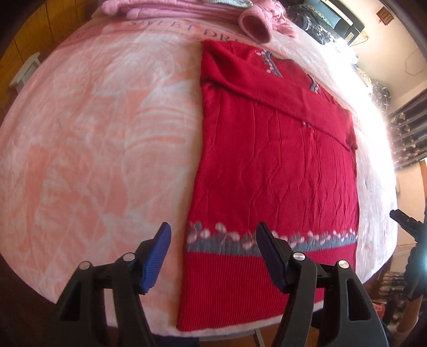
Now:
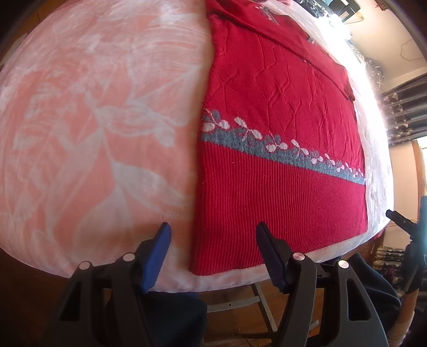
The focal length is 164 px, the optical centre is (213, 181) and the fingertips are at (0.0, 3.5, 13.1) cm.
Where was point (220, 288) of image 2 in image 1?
[200, 337]
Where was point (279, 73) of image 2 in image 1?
[269, 157]
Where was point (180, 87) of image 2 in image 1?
[169, 197]
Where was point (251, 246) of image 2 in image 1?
[224, 314]
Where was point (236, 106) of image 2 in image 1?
[218, 212]
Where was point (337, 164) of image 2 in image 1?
[322, 237]
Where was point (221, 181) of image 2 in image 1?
[200, 277]
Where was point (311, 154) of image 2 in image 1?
[290, 239]
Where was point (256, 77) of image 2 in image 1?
[243, 172]
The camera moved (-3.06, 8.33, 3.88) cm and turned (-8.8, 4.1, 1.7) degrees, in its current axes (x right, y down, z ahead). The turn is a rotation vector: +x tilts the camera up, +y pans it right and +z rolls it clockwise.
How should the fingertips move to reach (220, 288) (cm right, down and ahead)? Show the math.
In image 1: (200, 337)
Lens distortion: too large to triangulate
Depth ≈ 14.4 cm
Right of the camera ≈ 0.7 cm
Down from the camera ≈ 11.1 cm
From the fingertips = (right, down, depth) - fingertips = (0.7, 11.1, 14.4) - (0.0, 3.5, 13.1) = (0.7, 7.6, 1.3) cm
Between the fingers? no
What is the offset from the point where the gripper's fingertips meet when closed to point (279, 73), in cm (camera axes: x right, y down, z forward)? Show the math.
In image 1: (269, 157)
Lens distortion: too large to triangulate
Depth ≈ 18.4 cm
Right of the camera ≈ 9.5 cm
Down from the camera ≈ -15.5 cm
From the fingertips = (right, down, depth) - fingertips = (9.5, -15.5, 18.4) - (0.0, 3.5, 13.1) = (9.5, -19.0, 5.3) cm
Between the fingers? no
